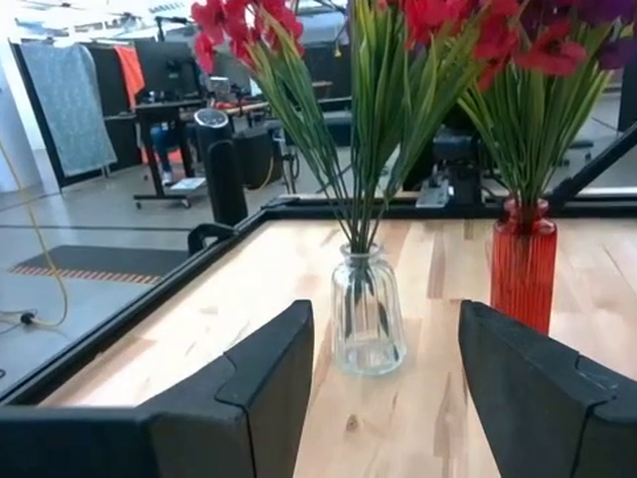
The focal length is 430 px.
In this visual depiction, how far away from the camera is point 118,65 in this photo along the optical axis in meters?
5.43

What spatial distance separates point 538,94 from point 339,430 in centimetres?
27.8

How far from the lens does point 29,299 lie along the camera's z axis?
2699 mm

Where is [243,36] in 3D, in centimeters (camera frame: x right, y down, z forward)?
(-5.7, -15.5, 33.5)

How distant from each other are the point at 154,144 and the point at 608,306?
4.35m

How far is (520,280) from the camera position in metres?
0.35

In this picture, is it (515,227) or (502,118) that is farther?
(515,227)

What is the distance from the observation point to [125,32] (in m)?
5.28

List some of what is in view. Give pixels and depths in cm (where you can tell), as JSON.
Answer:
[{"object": "clear glass vase", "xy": [366, 315]}, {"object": "ribbed red vase", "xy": [523, 263], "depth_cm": 34.8}]

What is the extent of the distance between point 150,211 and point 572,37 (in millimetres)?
4343

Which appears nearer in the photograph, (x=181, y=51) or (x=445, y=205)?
(x=445, y=205)

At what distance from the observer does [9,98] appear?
517.1 centimetres

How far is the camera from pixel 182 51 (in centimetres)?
398.0

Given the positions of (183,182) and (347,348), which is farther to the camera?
(183,182)

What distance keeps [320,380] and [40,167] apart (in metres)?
6.18

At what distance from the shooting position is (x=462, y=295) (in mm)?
475

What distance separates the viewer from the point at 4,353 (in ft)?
7.02

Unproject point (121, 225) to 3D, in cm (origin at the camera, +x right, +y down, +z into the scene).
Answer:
(-171.7, -12.0, 388.6)
